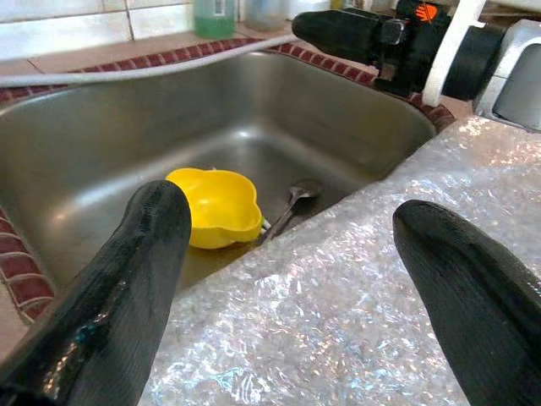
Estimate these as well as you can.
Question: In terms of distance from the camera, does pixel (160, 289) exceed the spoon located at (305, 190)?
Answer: no

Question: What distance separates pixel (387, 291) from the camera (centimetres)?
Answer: 14.6 cm

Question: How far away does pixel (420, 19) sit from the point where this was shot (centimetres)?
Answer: 21.7 cm

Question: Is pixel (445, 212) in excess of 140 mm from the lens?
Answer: no

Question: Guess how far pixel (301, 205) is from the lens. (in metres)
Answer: 0.478 m

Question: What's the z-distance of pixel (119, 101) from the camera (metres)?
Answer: 0.400 m

